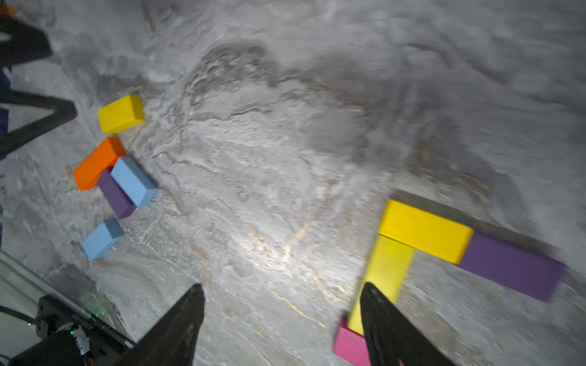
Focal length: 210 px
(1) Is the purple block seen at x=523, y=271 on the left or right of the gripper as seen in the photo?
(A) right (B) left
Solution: A
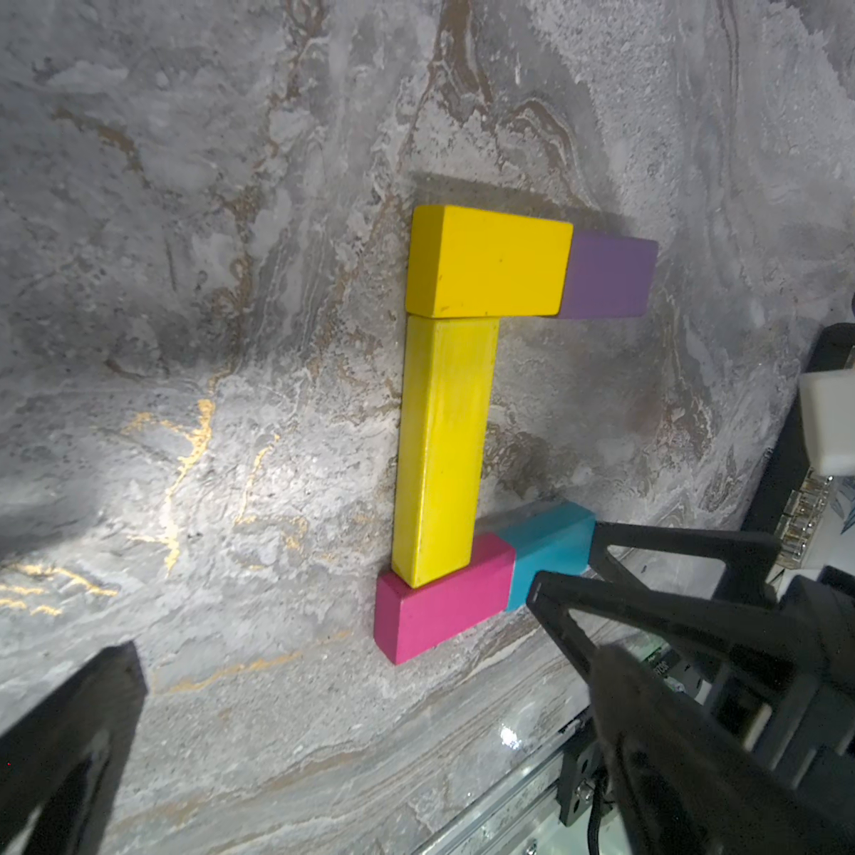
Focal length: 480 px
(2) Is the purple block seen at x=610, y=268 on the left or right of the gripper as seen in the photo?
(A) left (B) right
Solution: B
